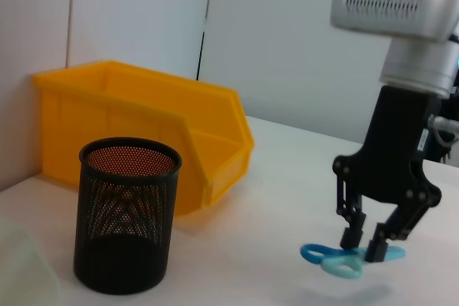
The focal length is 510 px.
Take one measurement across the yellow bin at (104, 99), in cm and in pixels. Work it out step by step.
Actual size: about 23.9 cm
Opposite edges: (41, 112), (248, 162)
Size in pixels = sqrt((248 - 41)^2 + (162 - 112)^2) = 213 px
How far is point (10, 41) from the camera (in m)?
0.506
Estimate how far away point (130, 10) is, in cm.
69.8
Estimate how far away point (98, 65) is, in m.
0.636
